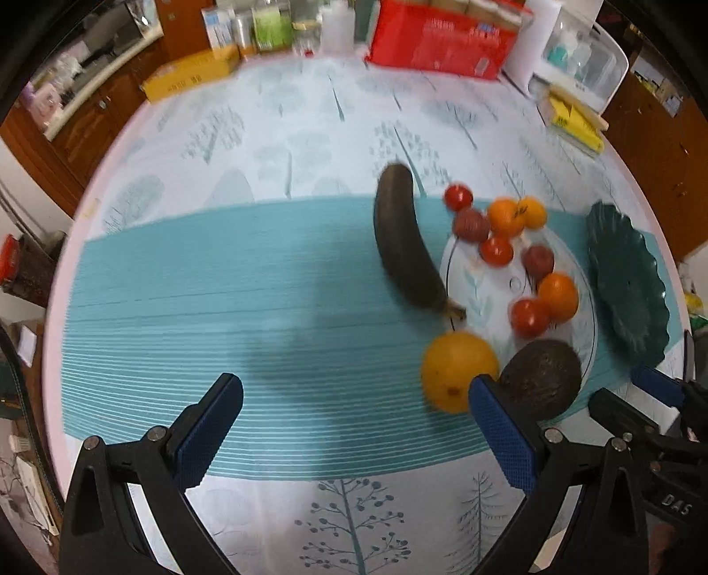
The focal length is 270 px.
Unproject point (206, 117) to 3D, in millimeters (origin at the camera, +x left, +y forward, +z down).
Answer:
(204, 278, -256)

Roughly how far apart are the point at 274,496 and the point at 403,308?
169 millimetres

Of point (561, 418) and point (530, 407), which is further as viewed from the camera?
point (561, 418)

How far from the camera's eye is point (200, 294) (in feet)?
0.638

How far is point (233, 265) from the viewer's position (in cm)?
20.5

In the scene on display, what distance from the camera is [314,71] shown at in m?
0.330

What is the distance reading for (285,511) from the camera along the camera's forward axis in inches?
5.72

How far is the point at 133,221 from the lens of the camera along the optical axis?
21.6cm

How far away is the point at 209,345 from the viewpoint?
0.598 feet

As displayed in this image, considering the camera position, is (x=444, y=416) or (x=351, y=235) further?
(x=351, y=235)

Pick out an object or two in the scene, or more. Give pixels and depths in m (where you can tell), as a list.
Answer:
- clear glass plate [491,288]
- dark avocado [542,377]: 0.143 m
- blackened banana [405,239]: 0.184 m
- dark green scalloped dish [625,283]

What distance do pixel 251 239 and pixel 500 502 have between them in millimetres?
304

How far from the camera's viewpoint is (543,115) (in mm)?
340

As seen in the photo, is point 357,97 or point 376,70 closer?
point 357,97

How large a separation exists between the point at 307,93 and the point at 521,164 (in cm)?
30.7

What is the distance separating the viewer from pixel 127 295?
0.189 metres

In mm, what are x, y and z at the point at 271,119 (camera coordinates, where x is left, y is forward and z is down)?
(101, 273, -224)

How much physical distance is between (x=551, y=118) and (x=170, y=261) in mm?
614
